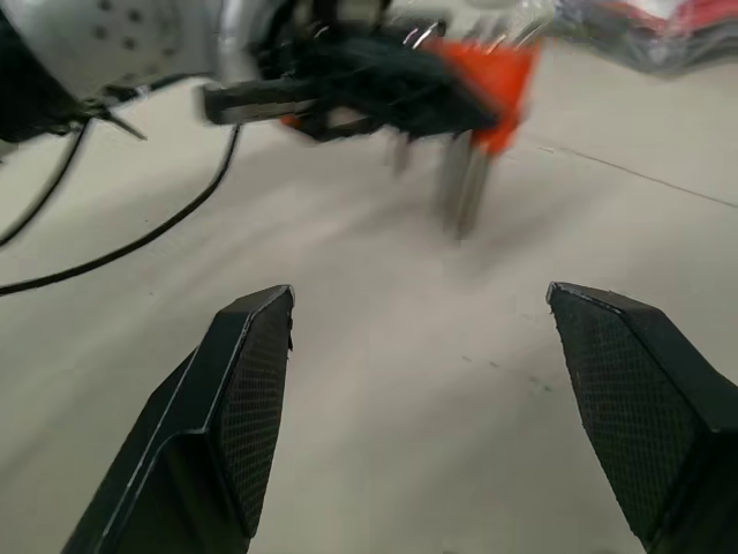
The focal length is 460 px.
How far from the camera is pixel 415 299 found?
0.784ft

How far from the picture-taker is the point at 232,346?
2.75 inches

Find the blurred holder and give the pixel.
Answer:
(494,70)

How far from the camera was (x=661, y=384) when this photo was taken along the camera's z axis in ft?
0.21

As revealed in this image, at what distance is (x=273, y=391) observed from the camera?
83 millimetres

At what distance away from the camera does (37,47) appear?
7.26 inches

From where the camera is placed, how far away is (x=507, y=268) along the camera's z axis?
0.24 metres

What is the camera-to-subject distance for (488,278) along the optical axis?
0.781 ft

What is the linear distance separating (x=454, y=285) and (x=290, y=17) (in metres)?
0.14

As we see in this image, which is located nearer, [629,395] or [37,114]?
[629,395]

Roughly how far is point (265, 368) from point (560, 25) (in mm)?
525

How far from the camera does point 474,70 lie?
13.9cm

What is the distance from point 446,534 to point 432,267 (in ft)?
0.48

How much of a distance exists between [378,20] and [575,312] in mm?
150

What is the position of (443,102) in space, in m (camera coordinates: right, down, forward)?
(0.025, -0.054, 0.143)

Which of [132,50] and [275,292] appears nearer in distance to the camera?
[275,292]

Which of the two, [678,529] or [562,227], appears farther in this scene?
[562,227]

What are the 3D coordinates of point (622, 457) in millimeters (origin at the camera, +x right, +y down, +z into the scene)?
(42, 30, 74)
